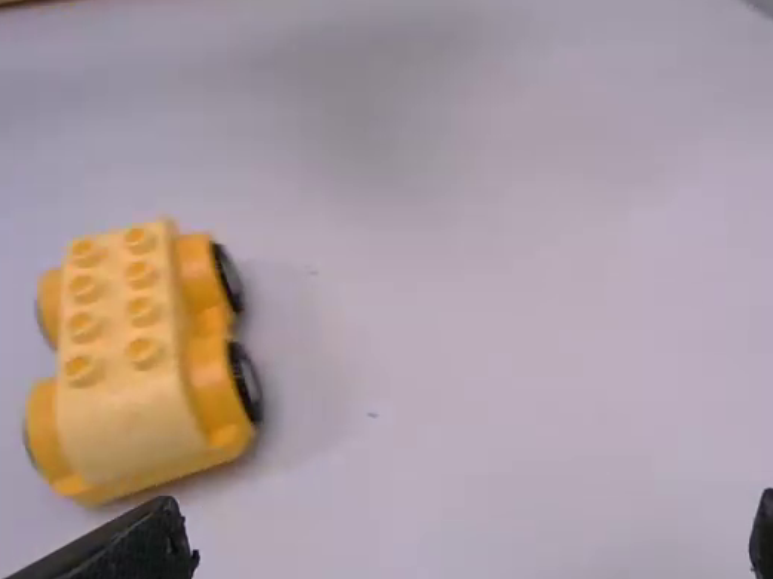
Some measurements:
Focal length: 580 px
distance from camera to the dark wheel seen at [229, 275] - 0.205 m
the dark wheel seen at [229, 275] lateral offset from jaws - Left: 0.085 m
